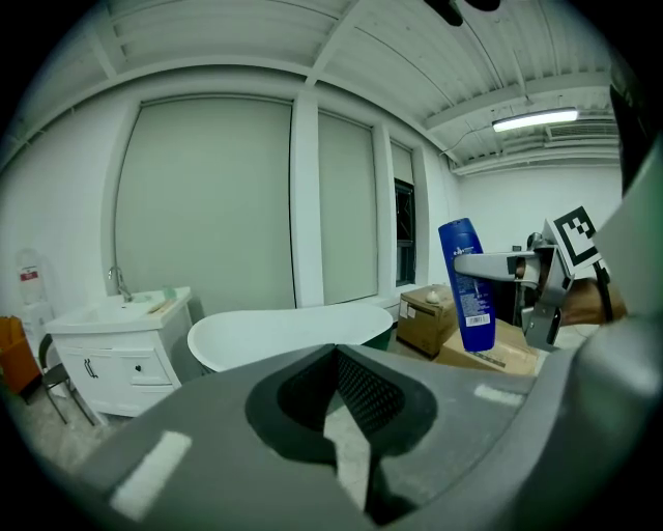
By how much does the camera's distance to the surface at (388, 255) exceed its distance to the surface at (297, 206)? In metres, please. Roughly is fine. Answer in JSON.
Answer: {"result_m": 0.5}
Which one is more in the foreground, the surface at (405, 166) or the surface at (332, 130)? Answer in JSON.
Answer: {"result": "surface at (332, 130)"}
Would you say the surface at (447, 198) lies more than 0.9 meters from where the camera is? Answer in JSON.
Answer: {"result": true}
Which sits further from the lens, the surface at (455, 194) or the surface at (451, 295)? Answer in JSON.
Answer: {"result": "surface at (455, 194)"}
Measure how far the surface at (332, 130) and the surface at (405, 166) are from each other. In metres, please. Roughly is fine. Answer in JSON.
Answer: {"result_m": 1.2}
